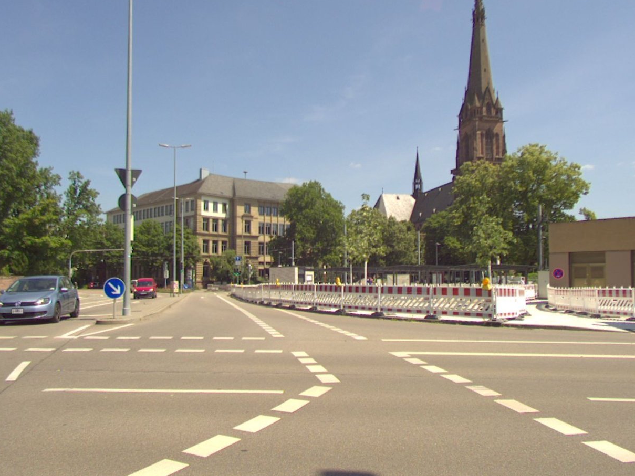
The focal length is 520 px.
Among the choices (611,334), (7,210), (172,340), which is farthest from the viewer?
(7,210)

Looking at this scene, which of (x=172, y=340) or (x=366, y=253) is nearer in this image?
(x=172, y=340)

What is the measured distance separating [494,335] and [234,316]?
906cm

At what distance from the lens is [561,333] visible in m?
13.4

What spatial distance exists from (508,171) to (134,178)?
6835 centimetres

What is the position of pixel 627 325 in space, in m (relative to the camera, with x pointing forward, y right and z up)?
(15.91, 9.17, -2.52)

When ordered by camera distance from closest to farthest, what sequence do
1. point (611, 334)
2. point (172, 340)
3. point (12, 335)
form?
point (172, 340), point (12, 335), point (611, 334)

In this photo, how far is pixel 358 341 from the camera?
10.7m

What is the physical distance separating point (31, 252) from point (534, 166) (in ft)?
216

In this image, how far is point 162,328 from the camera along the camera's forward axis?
1329 cm

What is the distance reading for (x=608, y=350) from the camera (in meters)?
9.84

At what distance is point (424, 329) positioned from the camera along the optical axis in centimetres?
1399

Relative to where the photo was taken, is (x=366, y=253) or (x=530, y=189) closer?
(x=366, y=253)

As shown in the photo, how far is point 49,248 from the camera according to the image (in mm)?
58635

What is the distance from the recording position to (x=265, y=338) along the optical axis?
1137 cm

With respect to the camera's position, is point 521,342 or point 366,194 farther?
point 366,194

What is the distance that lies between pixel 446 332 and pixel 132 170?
34.7 ft

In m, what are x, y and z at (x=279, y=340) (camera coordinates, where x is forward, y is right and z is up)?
(10.91, -0.81, -2.10)

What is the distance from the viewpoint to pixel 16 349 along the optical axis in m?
9.36

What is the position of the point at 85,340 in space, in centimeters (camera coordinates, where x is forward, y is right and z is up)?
(1060, -482, -208)

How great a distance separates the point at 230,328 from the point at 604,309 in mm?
13953

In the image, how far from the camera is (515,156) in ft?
250

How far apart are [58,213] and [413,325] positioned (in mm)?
60146
